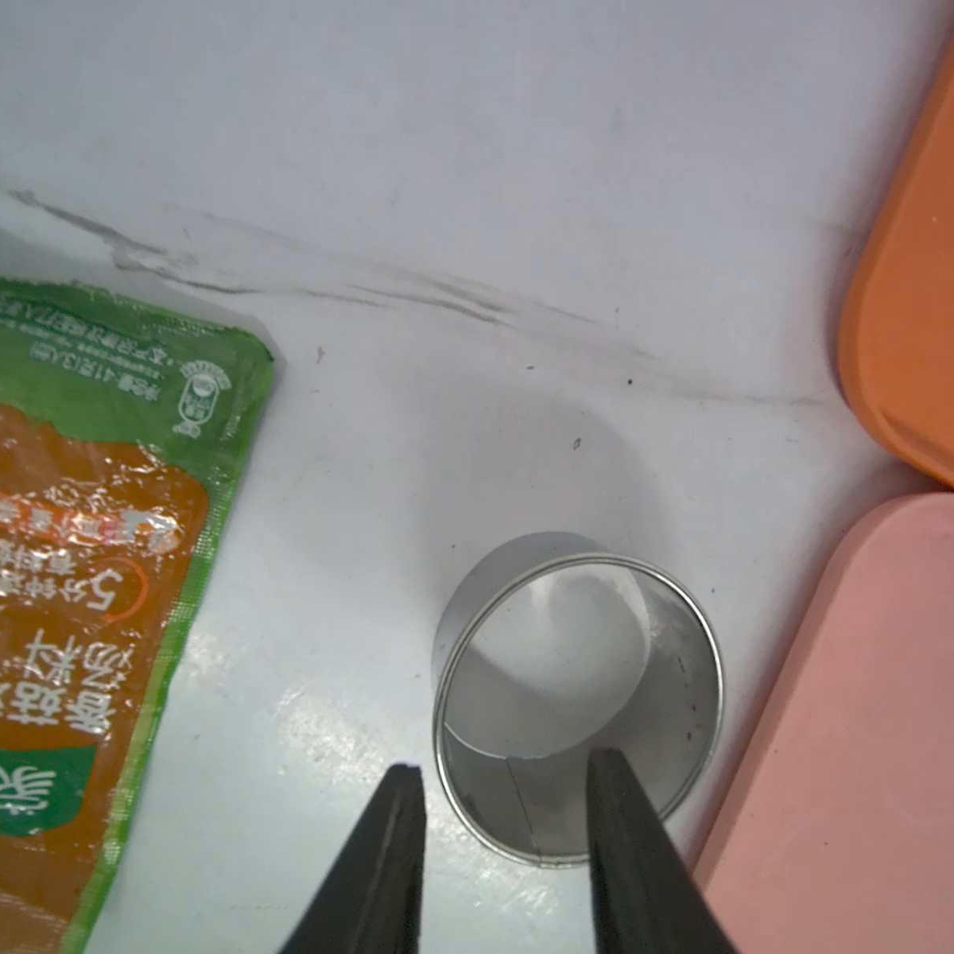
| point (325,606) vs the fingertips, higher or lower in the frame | higher |
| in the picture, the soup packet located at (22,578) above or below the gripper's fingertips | above |
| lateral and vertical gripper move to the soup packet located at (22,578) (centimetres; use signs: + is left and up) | +10.2, +1.3 |
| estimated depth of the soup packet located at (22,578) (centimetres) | 12.2 |
